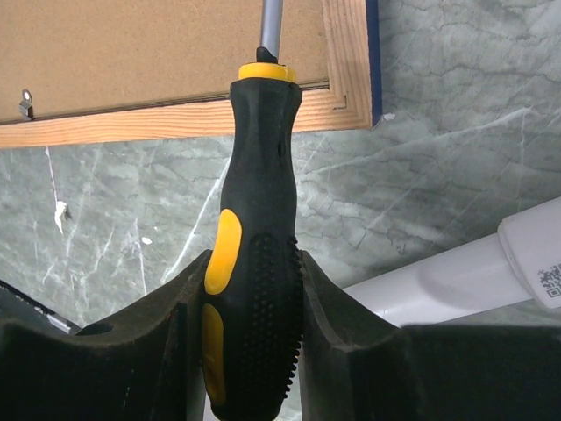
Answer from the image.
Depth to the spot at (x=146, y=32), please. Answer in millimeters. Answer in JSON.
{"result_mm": 170}

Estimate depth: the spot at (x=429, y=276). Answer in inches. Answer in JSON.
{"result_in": 5.9}

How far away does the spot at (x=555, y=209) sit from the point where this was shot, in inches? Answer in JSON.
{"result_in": 4.9}

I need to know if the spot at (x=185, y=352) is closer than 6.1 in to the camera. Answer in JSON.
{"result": true}

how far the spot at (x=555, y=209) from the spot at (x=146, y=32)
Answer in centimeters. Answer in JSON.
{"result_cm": 17.6}

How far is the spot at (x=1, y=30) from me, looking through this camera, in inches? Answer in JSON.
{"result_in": 8.2}

